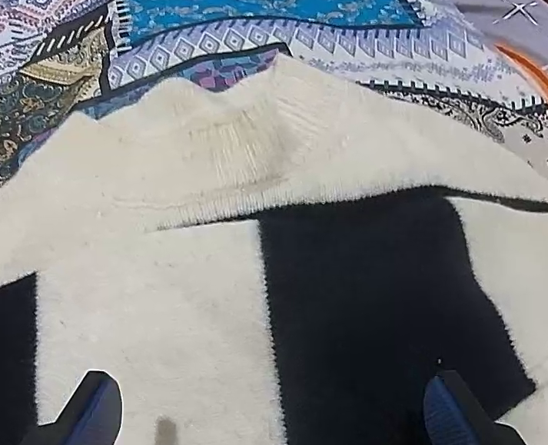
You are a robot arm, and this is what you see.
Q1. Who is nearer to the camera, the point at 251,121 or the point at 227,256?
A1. the point at 227,256

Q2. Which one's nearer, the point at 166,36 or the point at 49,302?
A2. the point at 49,302

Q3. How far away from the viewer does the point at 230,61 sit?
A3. 30.4 cm

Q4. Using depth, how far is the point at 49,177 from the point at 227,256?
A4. 10.5 cm

